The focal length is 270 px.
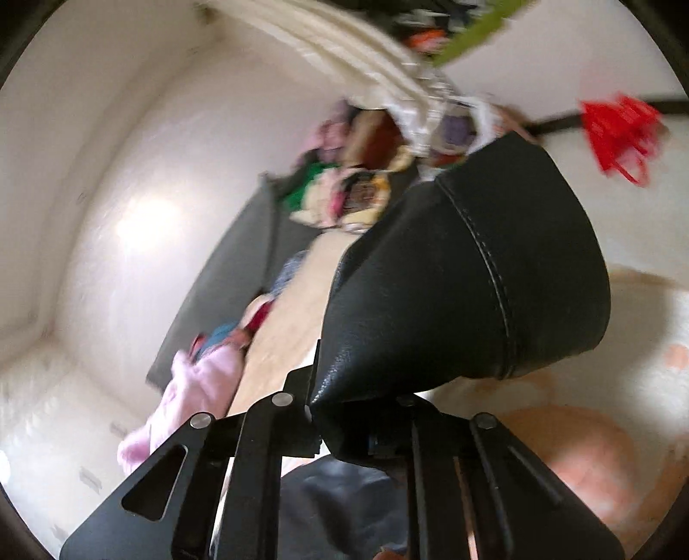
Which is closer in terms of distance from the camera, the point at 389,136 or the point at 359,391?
the point at 359,391

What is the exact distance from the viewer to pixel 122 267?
6.251ft

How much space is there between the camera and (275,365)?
758mm

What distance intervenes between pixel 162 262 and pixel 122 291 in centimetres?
61.7

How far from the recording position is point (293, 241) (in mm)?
1955

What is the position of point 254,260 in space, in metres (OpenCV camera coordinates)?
(-0.680, -0.180, 1.952)

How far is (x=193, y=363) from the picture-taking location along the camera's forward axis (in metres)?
1.202

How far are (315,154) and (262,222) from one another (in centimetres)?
69.8

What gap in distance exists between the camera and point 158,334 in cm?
206.9

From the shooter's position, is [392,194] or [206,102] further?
[206,102]

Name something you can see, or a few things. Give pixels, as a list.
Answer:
- red hanger (620, 129)

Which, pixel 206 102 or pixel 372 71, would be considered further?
pixel 206 102

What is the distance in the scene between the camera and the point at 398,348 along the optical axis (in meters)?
0.077

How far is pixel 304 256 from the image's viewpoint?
1.842 meters

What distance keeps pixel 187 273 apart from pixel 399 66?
2.233m

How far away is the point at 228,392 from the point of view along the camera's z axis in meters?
1.116

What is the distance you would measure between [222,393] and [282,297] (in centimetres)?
66.7

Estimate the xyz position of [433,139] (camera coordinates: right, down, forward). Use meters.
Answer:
(0.459, -0.735, 1.143)
